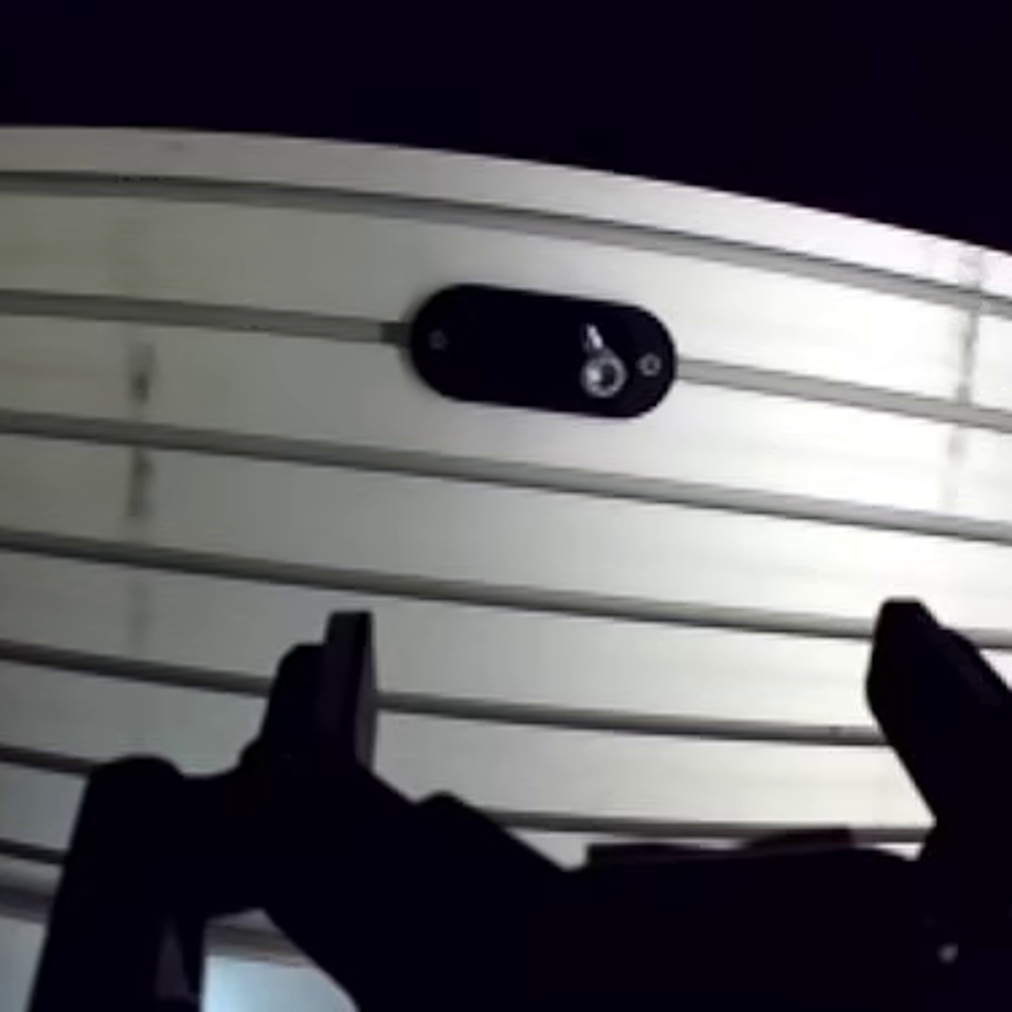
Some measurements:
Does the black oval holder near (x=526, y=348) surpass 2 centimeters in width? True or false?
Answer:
True
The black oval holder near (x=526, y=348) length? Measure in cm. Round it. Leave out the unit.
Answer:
10
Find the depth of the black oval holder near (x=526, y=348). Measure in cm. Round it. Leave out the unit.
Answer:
39
